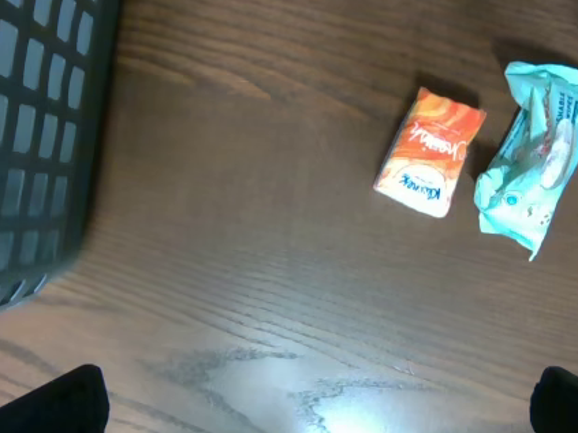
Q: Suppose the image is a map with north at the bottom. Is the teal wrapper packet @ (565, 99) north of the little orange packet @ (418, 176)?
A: No.
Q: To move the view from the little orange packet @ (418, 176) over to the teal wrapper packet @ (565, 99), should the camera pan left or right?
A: Right.
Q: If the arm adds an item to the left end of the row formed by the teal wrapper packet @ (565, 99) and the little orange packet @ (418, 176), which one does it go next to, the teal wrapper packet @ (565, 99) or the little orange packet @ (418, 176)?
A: The little orange packet.
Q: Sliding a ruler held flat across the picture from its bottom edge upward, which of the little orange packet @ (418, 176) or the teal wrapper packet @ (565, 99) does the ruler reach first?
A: The little orange packet.
